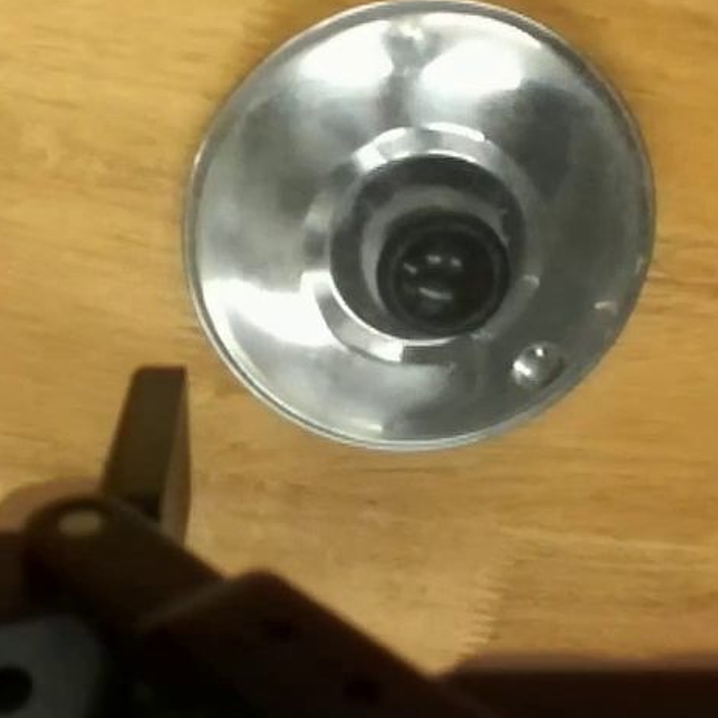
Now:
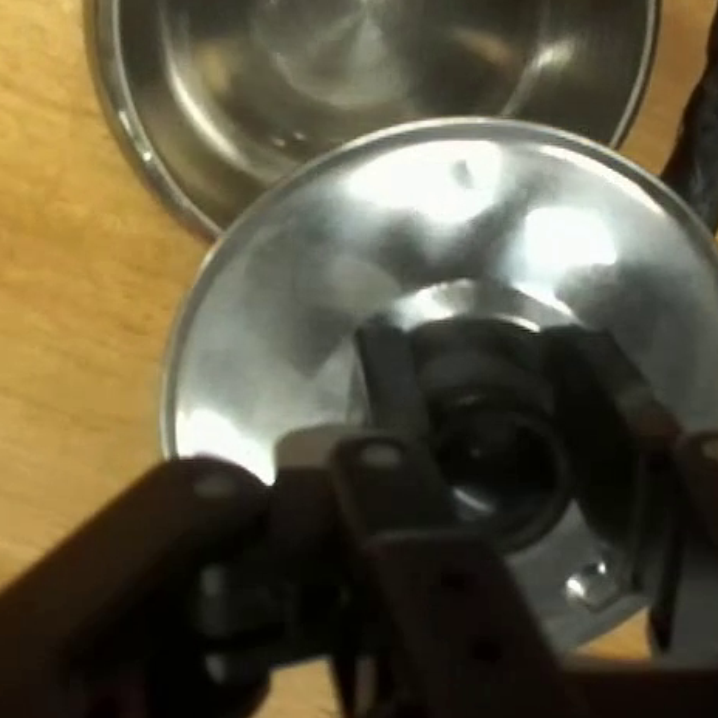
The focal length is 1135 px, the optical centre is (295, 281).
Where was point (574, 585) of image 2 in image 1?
moved
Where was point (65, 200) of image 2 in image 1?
out of view
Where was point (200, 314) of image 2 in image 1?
moved
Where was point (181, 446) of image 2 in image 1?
moved
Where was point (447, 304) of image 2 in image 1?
moved
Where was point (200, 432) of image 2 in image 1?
moved
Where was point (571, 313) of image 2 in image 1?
moved
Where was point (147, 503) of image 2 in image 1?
on the gripper
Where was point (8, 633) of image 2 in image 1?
on the gripper
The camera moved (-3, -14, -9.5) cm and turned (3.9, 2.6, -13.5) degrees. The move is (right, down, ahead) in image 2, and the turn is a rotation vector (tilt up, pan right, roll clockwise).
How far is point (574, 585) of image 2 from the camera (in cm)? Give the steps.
Match in image 1: it moved, so can't triangulate
Depth by eye: about 18.4 cm
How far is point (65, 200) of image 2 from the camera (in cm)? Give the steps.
Match in image 1: out of view, so can't triangulate
Depth by eye: about 28.5 cm
